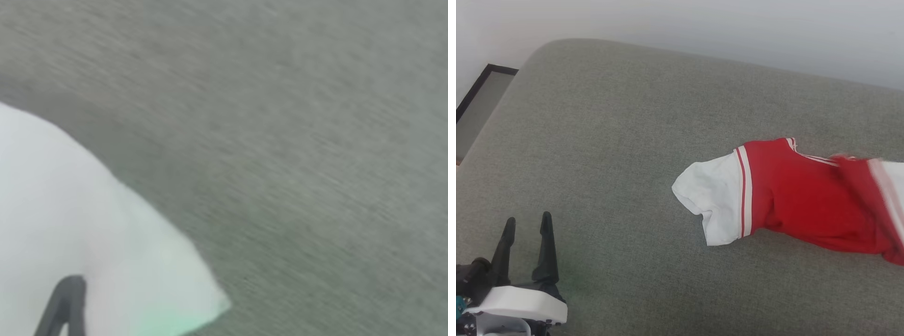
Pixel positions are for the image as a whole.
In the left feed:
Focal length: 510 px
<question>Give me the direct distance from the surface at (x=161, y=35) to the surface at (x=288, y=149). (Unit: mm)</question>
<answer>That's roughly 67 mm.</answer>
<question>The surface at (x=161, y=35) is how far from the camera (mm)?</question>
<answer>The depth is 213 mm.</answer>
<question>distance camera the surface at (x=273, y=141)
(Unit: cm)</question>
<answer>21.4 cm or so.</answer>
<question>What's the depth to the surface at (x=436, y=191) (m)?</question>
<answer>It's about 0.230 m away.</answer>
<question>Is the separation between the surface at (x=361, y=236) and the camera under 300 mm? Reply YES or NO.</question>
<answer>YES</answer>
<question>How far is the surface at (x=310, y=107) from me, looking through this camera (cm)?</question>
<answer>22.3 cm or so.</answer>
